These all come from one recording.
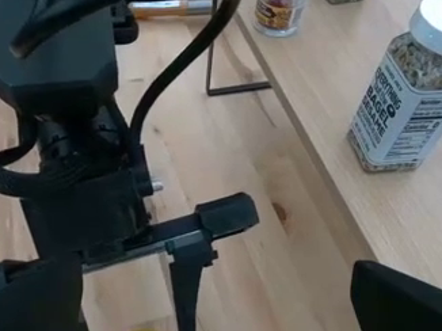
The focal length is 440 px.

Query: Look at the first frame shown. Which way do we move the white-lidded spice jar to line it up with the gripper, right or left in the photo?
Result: Left
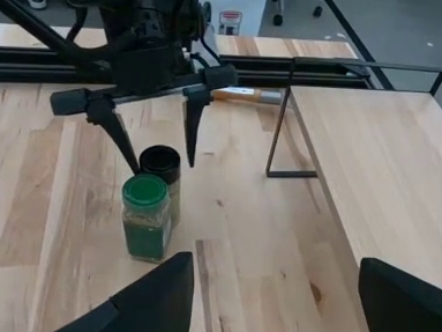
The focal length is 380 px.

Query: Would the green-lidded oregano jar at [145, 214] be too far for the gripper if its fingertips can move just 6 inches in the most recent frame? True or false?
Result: True
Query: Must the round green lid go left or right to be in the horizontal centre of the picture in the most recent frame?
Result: Right
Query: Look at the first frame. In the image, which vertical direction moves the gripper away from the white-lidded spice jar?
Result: Down
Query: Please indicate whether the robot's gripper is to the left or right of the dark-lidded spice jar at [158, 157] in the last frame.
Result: Right
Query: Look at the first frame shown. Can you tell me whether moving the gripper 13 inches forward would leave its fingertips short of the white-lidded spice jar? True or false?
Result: False
